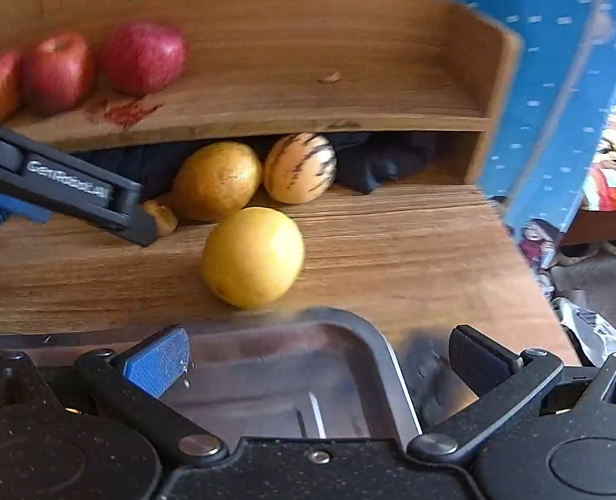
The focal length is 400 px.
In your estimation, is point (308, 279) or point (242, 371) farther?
point (308, 279)

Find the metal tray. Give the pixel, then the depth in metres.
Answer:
(368, 345), 0.214 metres

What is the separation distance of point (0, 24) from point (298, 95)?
318 mm

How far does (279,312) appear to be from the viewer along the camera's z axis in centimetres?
22.8

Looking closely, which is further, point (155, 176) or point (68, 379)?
point (155, 176)

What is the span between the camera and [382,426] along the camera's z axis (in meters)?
0.189

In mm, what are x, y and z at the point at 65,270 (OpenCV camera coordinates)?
(-176, 17, 255)

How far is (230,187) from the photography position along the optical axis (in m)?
0.268

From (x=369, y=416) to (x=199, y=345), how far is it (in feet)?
0.326

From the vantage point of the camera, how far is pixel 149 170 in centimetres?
29.4

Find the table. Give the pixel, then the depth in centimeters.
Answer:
(422, 248), 28.4 centimeters

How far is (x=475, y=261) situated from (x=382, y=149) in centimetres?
11.5

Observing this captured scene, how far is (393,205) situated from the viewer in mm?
314

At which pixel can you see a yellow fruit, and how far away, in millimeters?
(252, 264), 215 millimeters

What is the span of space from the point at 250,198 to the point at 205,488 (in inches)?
9.74

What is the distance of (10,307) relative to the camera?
0.229m

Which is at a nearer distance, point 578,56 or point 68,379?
point 68,379

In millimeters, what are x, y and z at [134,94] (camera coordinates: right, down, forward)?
(-140, -123, 286)

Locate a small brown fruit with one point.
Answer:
(163, 218)

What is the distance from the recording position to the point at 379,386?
0.200m

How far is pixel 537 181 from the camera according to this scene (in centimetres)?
42.9

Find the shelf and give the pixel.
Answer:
(314, 97)
